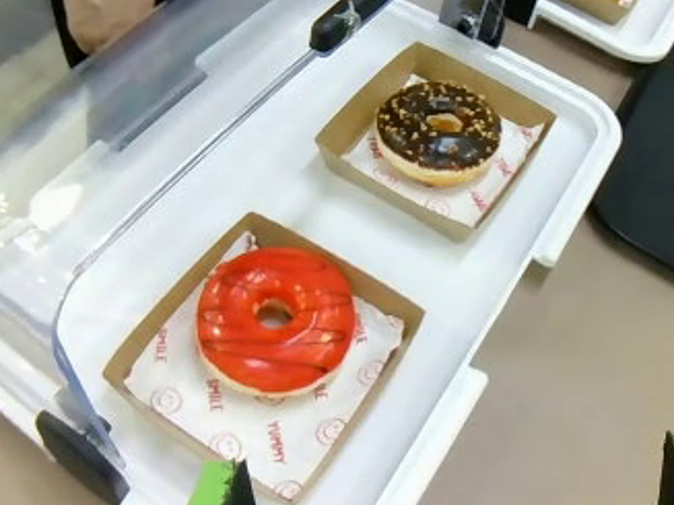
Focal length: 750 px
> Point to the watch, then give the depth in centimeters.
I can't see the watch here.
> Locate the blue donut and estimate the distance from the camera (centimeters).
I don't see any blue donut in this image.
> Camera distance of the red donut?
The camera is 43.8 cm from the red donut.
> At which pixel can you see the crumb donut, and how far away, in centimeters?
(x=437, y=128), 53.2 cm
